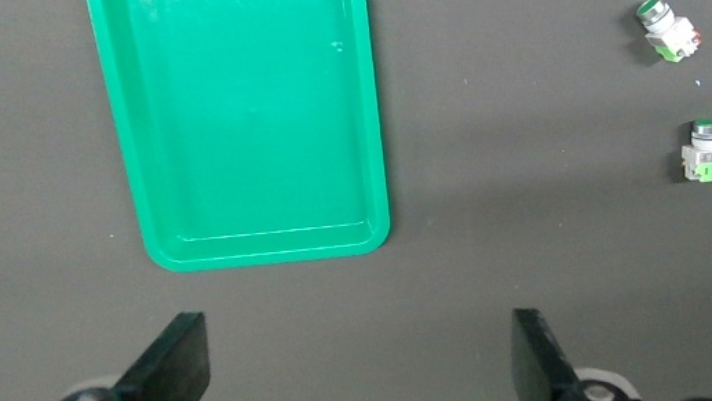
The end effector points straight at the green tray at x=236, y=55 after shifting 154 mm to the left and 120 mm up.
The forward offset of the green tray at x=236, y=55 from the gripper's fingertips along the gripper's pointing direction is 395 mm.
